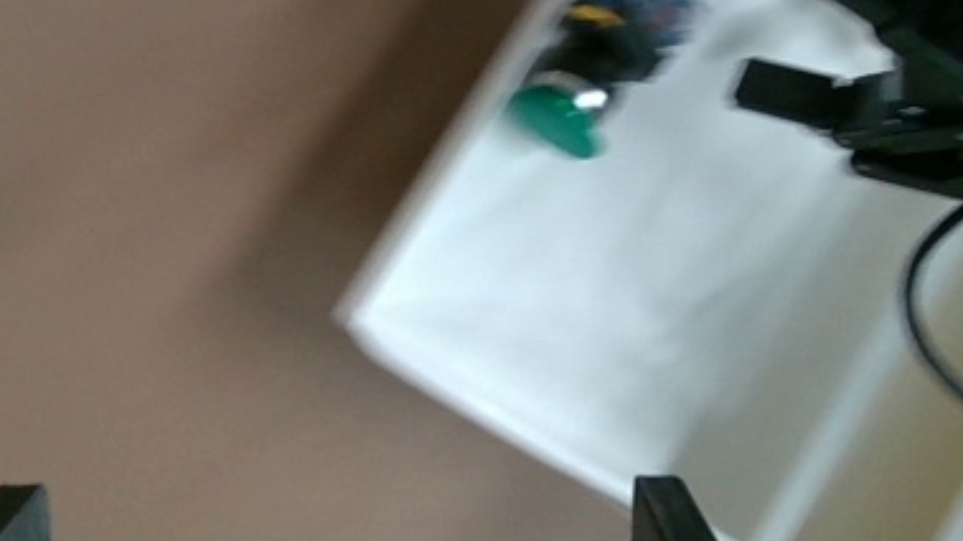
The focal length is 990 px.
State the lateral offset of the drawer located at (654, 298) with respect to the gripper tips. (in m) Roughly is fine. Count left as positive. -0.13
State the lateral offset of the button located at (603, 49) with respect to the gripper tips. (in m) Roughly is fine. Positive means left. -0.08
Would the gripper still be short of the drawer located at (654, 298) after advancing 0.2 m in the direction it points? Yep.
